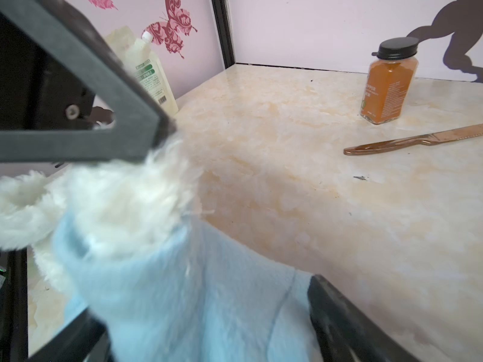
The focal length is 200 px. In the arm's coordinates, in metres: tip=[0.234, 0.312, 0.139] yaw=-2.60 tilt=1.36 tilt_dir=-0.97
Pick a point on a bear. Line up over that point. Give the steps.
Bear: pixel (112, 201)
Where the gripper would land: (253, 355)
Offset right in the image ~ -0.016 m
Offset up in the image ~ 0.000 m
Image right, in the arm's axes = (cos(yaw), sin(yaw)) = (cos(-2.60), sin(-2.60)) = (-0.857, -0.516)
Image up, in the arm's axes = (-sin(yaw), cos(yaw)) = (0.516, -0.857)
Move = offset right * image right + offset up * image up = -0.016 * (-0.857, -0.516) + 0.000 * (0.516, -0.857) = (0.014, 0.008) m
Target = tip + move = (0.234, 0.312) + (0.014, 0.008) = (0.248, 0.320) m
Length of the move = sqrt(0.014**2 + 0.008**2) = 0.016 m
Lined up before moving (within 0.02 m)? 0.016 < 0.02, so yes
